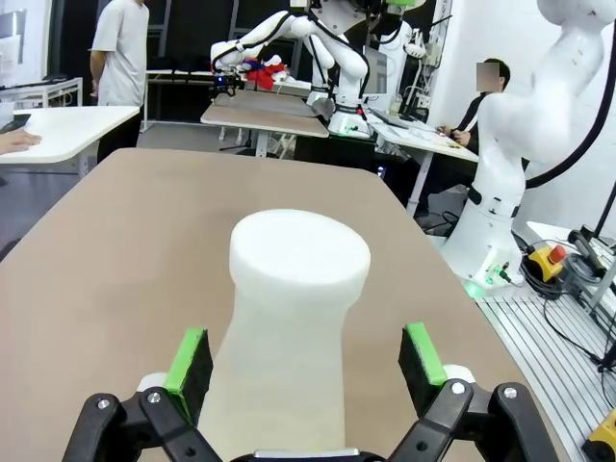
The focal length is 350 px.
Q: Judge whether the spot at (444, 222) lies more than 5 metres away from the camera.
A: No.
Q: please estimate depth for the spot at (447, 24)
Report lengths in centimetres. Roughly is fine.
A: 362 centimetres.
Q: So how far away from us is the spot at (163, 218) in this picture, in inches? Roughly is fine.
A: 18 inches.
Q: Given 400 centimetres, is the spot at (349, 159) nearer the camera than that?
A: Yes.
